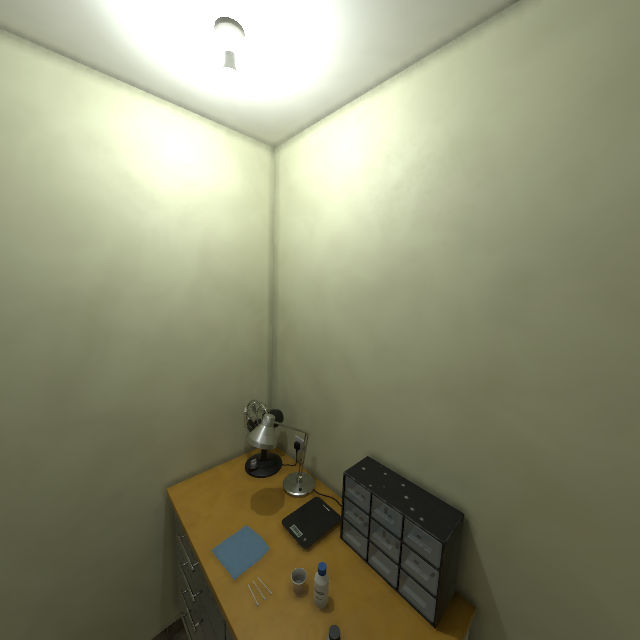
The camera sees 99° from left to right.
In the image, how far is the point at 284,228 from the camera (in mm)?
1525

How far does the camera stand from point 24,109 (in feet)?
2.96

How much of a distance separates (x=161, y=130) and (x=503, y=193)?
135.3 cm

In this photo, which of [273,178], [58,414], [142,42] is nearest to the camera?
[142,42]

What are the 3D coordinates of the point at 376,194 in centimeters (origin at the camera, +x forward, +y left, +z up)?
(107.0, -22.4, 49.8)

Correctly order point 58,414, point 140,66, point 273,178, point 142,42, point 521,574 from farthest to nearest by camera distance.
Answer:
point 273,178, point 58,414, point 140,66, point 142,42, point 521,574

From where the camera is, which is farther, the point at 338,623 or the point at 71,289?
the point at 71,289

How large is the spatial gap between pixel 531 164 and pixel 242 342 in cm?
141.9

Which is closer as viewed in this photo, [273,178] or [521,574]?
[521,574]

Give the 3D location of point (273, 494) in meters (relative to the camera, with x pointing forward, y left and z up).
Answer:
(1.334, 0.230, -0.863)

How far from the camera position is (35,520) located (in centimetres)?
104.4

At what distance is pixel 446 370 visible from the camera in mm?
915

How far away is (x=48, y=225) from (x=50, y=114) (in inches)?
14.99

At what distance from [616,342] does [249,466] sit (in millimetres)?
1560

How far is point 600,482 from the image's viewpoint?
0.66 meters

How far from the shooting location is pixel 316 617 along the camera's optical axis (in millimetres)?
849

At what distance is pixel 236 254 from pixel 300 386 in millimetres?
808

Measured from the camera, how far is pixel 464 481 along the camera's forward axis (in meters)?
0.90

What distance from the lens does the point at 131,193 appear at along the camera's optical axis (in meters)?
1.12

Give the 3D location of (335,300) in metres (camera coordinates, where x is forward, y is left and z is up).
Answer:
(1.272, -0.073, 0.092)

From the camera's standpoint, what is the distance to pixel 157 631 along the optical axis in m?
1.42

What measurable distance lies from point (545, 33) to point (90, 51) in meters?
1.39

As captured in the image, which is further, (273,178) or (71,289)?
(273,178)
